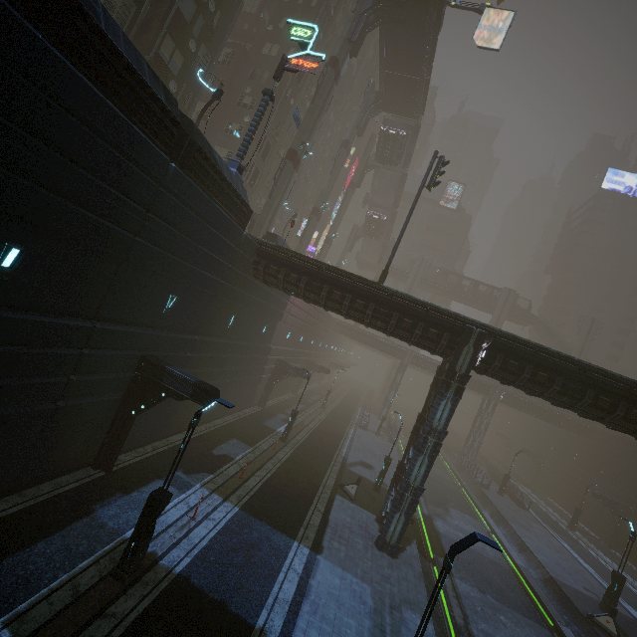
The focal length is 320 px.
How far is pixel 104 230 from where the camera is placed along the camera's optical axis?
9.45 m

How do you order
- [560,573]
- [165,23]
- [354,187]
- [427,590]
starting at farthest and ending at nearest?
[354,187], [560,573], [165,23], [427,590]

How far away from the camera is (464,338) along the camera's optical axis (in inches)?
640

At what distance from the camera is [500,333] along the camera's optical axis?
15570mm

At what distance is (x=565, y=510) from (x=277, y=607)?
51.0 metres

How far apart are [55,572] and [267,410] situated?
72.2 feet

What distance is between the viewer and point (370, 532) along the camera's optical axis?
55.5 feet

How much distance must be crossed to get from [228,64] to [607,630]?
1963 inches

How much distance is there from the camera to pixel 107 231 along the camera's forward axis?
9.58 m

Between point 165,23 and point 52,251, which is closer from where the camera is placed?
point 52,251

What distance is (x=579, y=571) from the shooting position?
24062 millimetres

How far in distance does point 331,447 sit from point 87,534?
20.3 meters

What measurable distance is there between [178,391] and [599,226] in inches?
3638

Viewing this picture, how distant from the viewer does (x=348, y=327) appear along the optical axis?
51906 millimetres

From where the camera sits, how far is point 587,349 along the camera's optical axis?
54625mm

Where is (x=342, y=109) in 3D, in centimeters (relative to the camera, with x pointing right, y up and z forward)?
(384, 3286, 5019)

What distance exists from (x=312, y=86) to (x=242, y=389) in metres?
35.6

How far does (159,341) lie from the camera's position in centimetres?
1374

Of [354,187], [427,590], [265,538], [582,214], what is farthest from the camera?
[582,214]

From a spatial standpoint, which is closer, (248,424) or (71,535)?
(71,535)

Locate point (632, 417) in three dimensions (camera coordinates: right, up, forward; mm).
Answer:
(13980, -4409, 14180)

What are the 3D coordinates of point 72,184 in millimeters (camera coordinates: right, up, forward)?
(-6326, 3438, 8180)

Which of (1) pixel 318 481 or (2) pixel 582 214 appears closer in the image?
(1) pixel 318 481
